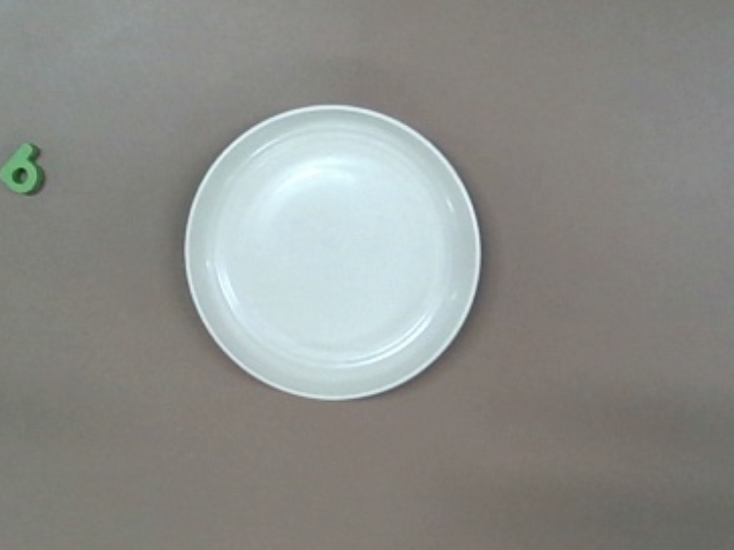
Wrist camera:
Prompt: How far away does the spot at pixel 116,261 sit from the point where this was shot? Roughly is fine.
Response: 56 centimetres

Prompt: How far back from the lens is the empty beige plate at pixel 332,253? Roughly is fine.
Response: 55 centimetres

Prompt: Please report the distance between the lens and the spot at pixel 457,399. Roughly is fine.
Response: 56 centimetres

Prompt: Distance from the empty beige plate at pixel 332,253 to the spot at pixel 702,13? Roughly is fine.
Response: 30 centimetres

Prompt: Along the viewing direction, how far away is the spot at pixel 211,71? Roughly is fine.
Response: 54 centimetres

Prompt: Please give distance of the spot at pixel 116,261 from the spot at pixel 528,346. Roughly is fine.
Response: 30 centimetres

Prompt: please estimate depth for the spot at pixel 528,346
Roughly is fine.
Response: 55 centimetres

